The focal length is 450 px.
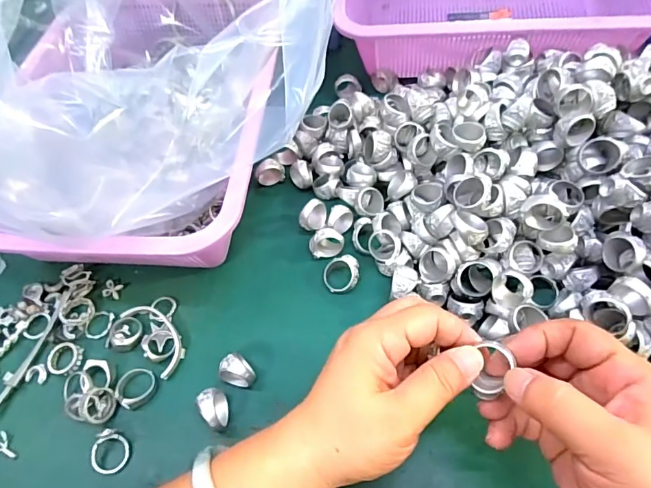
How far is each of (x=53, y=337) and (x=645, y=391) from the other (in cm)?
37.0

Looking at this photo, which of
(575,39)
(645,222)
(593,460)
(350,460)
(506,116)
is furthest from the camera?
(575,39)

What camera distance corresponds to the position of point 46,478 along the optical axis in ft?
0.94

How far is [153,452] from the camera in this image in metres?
0.30

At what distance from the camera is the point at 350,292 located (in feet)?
1.13

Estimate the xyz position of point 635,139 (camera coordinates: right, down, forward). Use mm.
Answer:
(221, -75, 323)

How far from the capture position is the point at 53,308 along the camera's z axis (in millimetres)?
351

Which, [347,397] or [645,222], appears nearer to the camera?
[347,397]

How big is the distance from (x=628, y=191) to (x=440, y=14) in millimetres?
320

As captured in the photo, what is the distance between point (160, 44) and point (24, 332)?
0.29m

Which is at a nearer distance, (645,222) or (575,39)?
(645,222)

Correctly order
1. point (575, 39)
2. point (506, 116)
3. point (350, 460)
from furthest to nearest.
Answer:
point (575, 39) → point (506, 116) → point (350, 460)

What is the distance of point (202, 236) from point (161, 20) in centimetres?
28.2

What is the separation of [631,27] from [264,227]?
0.35 metres

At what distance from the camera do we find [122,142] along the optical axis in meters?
0.34

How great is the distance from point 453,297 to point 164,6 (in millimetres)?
383

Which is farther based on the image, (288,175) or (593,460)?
(288,175)

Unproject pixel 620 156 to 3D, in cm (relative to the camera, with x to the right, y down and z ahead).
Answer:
(20.1, -6.0, 30.9)

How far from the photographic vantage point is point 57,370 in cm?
32.4

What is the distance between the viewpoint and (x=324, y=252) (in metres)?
0.36

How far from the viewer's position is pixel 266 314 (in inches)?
13.33

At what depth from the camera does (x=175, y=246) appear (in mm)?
284

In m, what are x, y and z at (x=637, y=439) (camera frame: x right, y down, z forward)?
(0.127, 0.080, 0.184)
